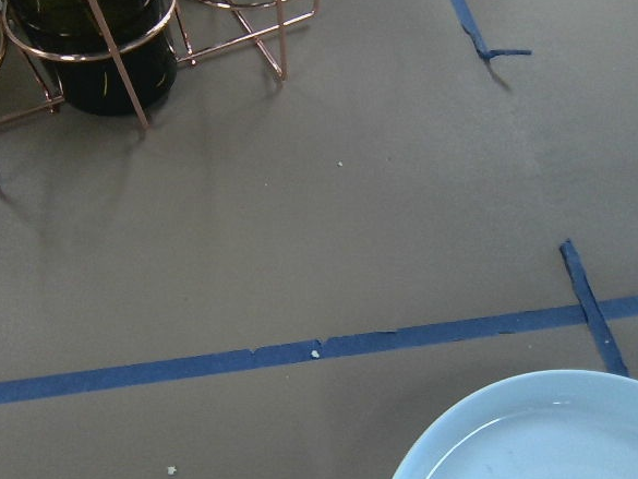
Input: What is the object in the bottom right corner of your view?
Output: a light blue plate or bowl
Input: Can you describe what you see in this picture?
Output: A grey surface marked with strips of blue tape, with part of a light blue dish at the bottom right and a copper-coloured wire rack holding a dark bottle at the top left.
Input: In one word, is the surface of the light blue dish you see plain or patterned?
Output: Plain
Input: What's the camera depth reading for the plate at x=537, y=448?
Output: I'd say 216 mm.
